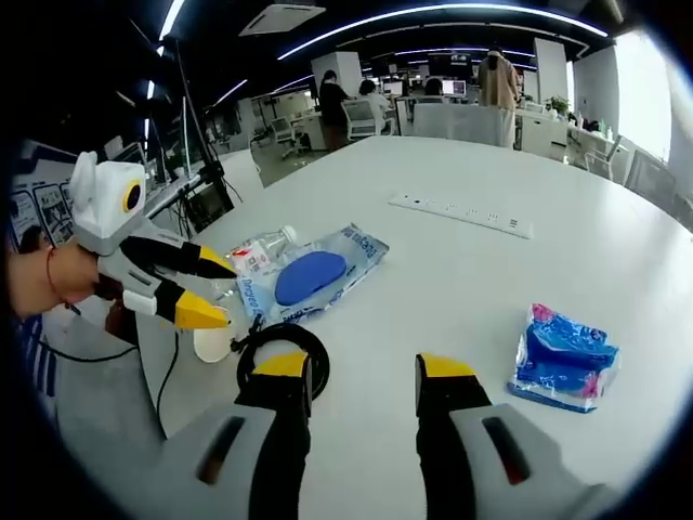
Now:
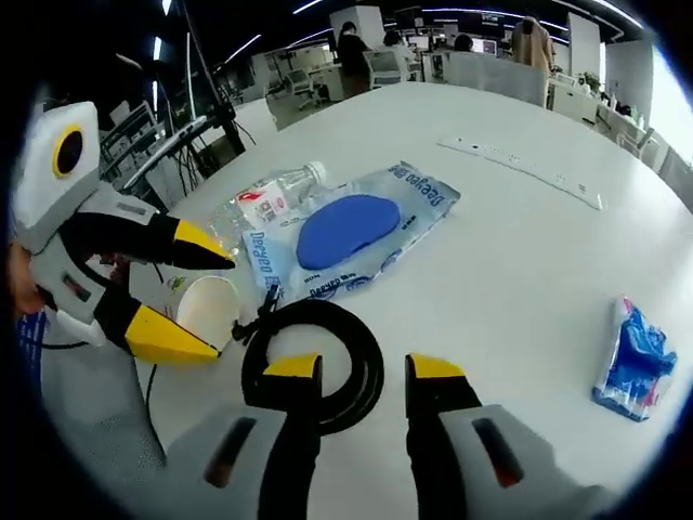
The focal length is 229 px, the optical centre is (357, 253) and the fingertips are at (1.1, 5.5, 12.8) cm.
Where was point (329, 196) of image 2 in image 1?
[298, 253]
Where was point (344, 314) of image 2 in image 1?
[307, 333]
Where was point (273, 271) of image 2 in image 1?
[258, 306]
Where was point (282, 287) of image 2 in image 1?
[264, 316]
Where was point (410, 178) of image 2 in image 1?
[355, 237]
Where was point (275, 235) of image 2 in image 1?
[260, 282]
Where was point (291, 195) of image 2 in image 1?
[271, 252]
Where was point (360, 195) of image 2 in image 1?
[319, 252]
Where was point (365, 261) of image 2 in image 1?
[320, 298]
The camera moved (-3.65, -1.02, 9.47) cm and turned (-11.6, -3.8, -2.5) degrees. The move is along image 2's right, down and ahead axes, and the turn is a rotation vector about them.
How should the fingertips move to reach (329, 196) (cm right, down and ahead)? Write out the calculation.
Same point in image 1: (298, 253)
Lens distortion: too large to triangulate
Depth ~ 26.0 cm
Right of the camera ~ -3.3 cm
Down from the camera ~ -6.6 cm
Offset = (right, down, depth) - fingertips = (-3.3, -6.6, 26.0) - (1.1, 5.5, 12.8) = (-4.4, -12.1, 13.2) cm
Between the fingers? no
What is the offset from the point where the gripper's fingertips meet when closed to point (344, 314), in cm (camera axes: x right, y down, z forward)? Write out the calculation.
Same point in image 1: (307, 333)
Lens distortion: too large to triangulate
Depth ~ 16.9 cm
Right of the camera ~ -1.0 cm
Down from the camera ~ 4.7 cm
Offset = (right, down, depth) - fingertips = (-1.0, 4.7, 16.9) - (1.1, 5.5, 12.8) = (-2.1, -0.8, 4.1) cm
Between the fingers? no
